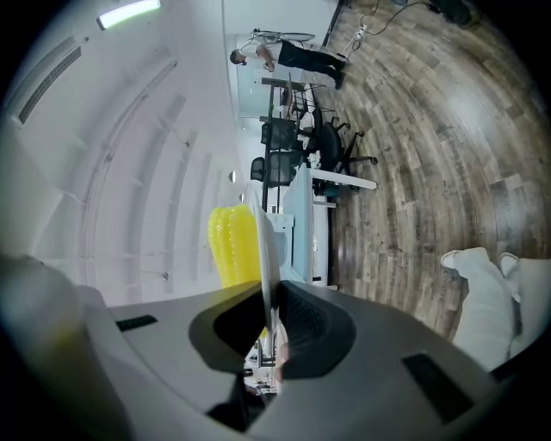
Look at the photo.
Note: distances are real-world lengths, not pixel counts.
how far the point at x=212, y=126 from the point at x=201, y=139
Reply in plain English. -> The distance separating the point at x=212, y=126 and the point at x=201, y=139 is roughly 0.8 m.
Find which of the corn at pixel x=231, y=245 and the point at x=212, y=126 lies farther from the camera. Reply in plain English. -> Of the corn at pixel x=231, y=245 and the point at x=212, y=126, the more distant from the viewpoint is the point at x=212, y=126.
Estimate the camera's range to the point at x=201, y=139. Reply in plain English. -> The camera is separated from the point at x=201, y=139 by 4.2 m.
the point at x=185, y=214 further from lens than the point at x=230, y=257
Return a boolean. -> True
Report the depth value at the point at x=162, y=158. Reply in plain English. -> Relative to the camera, the point at x=162, y=158 sits at a depth of 2.6 m.
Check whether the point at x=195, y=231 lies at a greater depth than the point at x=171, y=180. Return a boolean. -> True
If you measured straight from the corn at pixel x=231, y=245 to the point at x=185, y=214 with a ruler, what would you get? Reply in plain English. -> As the crow flies, the corn at pixel x=231, y=245 to the point at x=185, y=214 is 4.9 m.
